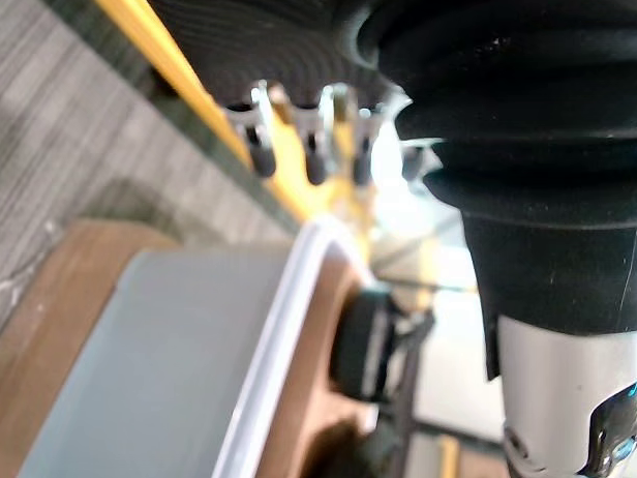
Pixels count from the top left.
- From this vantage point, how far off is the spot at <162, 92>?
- About 652 millimeters from the camera.
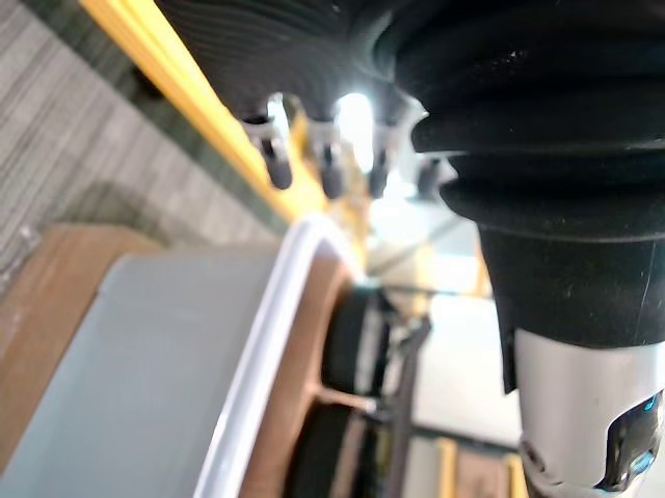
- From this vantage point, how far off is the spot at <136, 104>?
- About 596 millimeters from the camera.
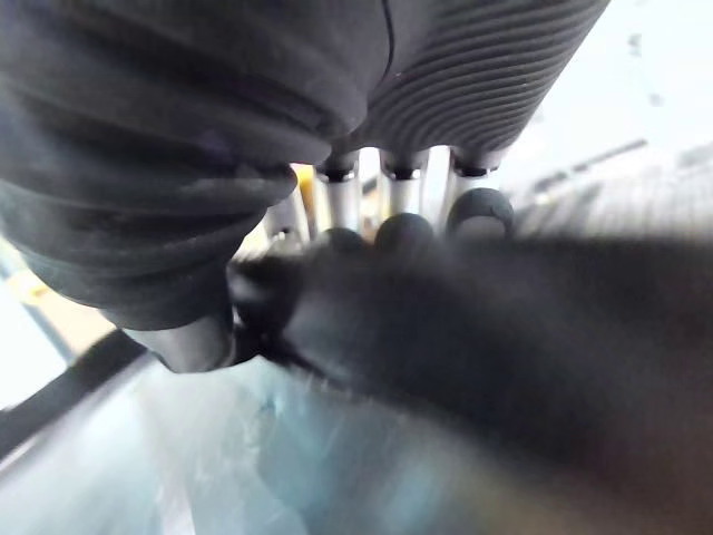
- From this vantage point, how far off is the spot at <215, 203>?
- About 59 millimeters from the camera.
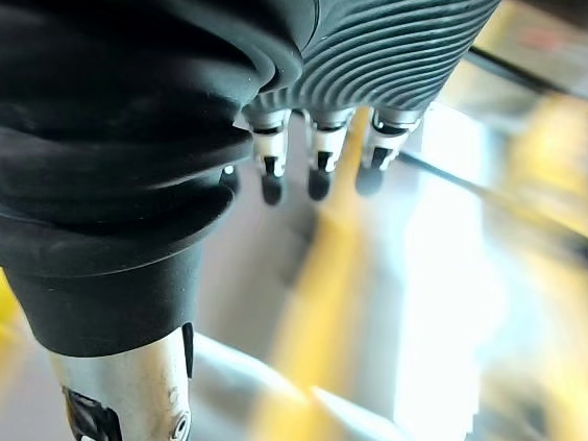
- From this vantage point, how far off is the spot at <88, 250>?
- About 48 millimeters from the camera.
